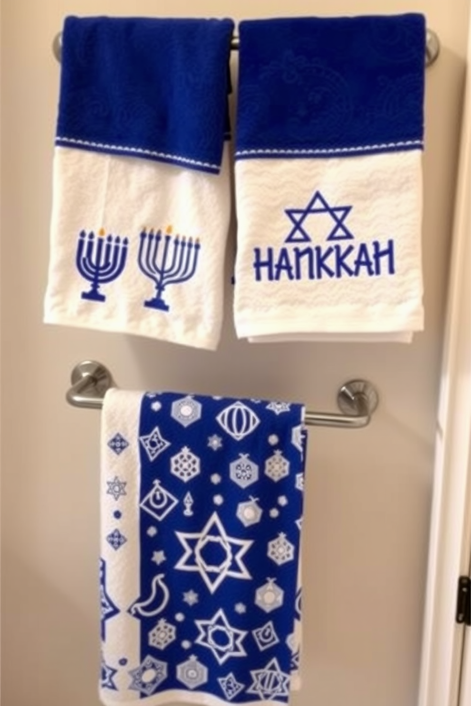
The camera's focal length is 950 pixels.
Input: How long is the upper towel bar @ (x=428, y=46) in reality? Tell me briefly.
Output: Somewhere around 441 mm.
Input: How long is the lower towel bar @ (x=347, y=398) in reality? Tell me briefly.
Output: Somewhere around 380 mm.
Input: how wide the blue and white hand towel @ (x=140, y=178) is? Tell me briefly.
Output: Probably around 196 mm.
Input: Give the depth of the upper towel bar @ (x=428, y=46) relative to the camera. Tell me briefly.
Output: It's about 1076 mm away.
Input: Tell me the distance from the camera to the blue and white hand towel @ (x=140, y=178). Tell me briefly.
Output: I'd say 1083 mm.
